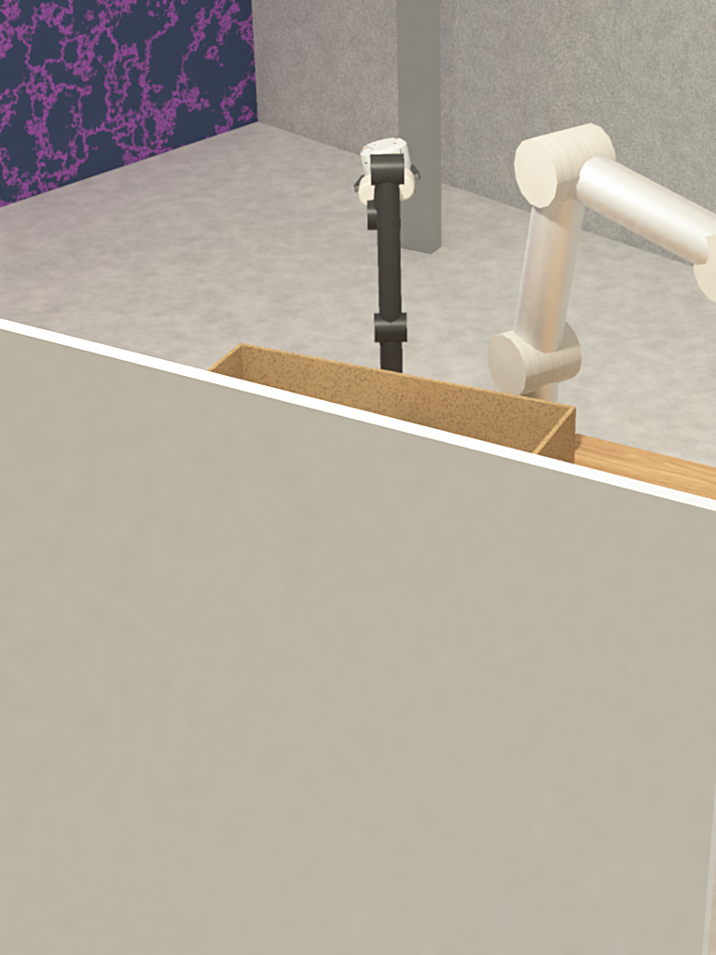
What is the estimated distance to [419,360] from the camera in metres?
5.683

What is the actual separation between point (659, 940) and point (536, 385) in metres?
1.091

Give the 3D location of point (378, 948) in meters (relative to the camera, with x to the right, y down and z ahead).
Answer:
(0.027, 0.637, 2.642)

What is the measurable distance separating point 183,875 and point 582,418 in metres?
2.788

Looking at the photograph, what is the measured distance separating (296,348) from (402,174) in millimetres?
2582

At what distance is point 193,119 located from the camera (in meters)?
7.317

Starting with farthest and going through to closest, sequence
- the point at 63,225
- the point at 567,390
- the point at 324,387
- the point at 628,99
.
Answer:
1. the point at 63,225
2. the point at 628,99
3. the point at 567,390
4. the point at 324,387

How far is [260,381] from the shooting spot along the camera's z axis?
10.814 ft

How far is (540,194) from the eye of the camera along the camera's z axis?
2.979 meters

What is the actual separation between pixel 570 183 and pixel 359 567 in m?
0.877

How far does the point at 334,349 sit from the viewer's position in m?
5.764

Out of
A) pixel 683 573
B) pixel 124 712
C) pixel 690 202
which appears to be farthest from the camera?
pixel 690 202

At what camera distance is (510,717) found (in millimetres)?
2329

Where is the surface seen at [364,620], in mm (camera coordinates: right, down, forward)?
(7, 175, 2385)

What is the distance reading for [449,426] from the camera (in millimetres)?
3166

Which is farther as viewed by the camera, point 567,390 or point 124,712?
point 567,390

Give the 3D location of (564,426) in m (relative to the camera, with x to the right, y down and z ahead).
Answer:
(0.319, -0.079, 3.017)

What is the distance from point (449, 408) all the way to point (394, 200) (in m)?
0.370

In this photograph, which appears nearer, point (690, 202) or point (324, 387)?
point (690, 202)

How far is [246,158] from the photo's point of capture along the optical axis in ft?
23.624

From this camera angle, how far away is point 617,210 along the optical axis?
9.678ft

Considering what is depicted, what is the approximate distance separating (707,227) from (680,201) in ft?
0.191
